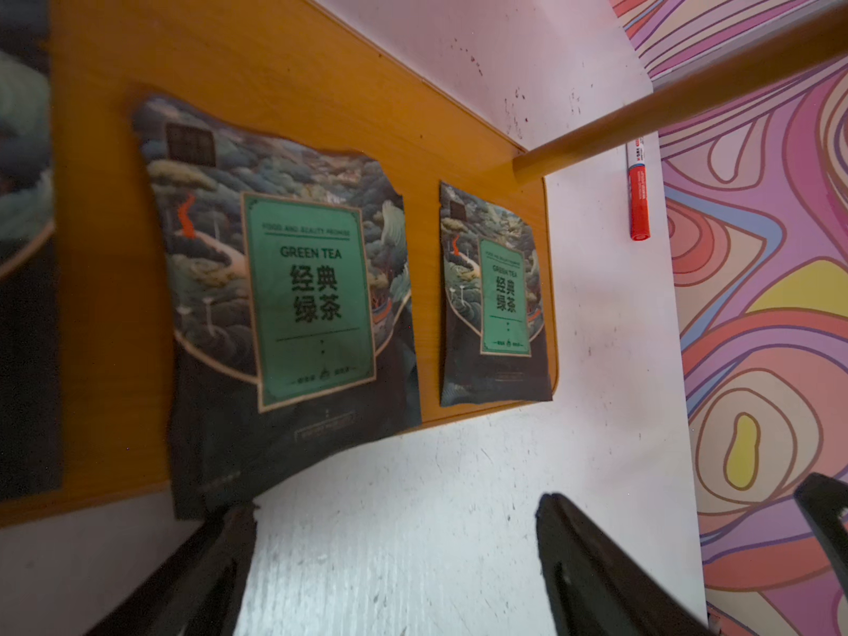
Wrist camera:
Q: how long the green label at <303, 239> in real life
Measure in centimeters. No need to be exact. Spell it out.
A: five centimetres
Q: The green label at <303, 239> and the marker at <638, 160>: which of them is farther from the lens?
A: the marker
